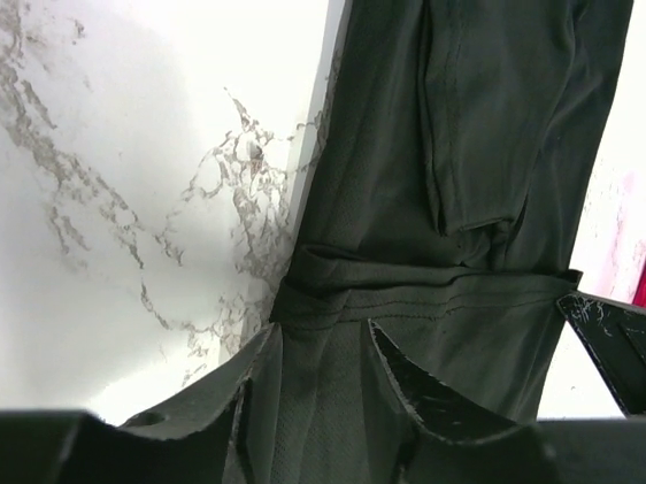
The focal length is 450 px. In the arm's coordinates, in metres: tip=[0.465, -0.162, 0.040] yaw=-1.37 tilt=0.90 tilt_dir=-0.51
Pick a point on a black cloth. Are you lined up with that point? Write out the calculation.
Black cloth: pixel (471, 106)
Where the gripper would land, going straight down: (281, 317)
Offset right in the image ≈ 0.094 m
Offset up in the image ≈ 0.080 m
Image right, in the arm's axes = (cos(yaw), sin(yaw)) = (cos(-1.37), sin(-1.37)) = (0.199, -0.980)
Image up, in the arm's axes = (-sin(yaw), cos(yaw)) = (0.980, 0.199)
Move = offset right × image right + offset up × image up = 0.094 × (0.199, -0.980) + 0.080 × (0.980, 0.199) = (0.097, -0.076) m
Target = tip + move = (0.465, -0.162) + (0.097, -0.076) = (0.562, -0.238) m
Length of the move = √(0.097² + (-0.076)²) = 0.123 m
Lined up (within 0.02 m)? 0.123 ≥ 0.02, so no
